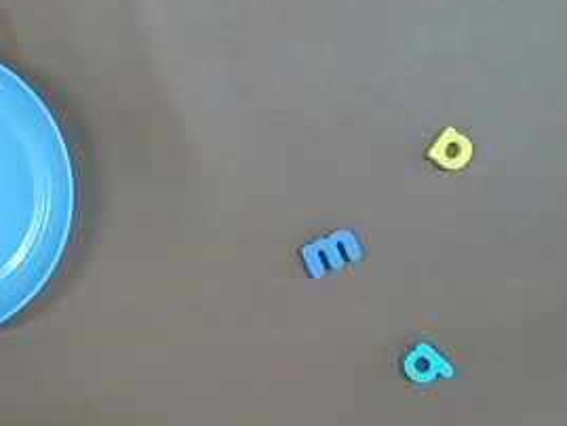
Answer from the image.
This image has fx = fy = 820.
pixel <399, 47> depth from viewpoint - 22.4 in.
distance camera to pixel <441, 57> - 22.6 in.
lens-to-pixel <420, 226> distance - 22.9 in.
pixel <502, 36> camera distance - 22.8 in.
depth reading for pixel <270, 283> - 22.4 in.
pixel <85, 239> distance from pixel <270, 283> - 5.1 in.
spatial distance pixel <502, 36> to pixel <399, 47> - 2.7 in.
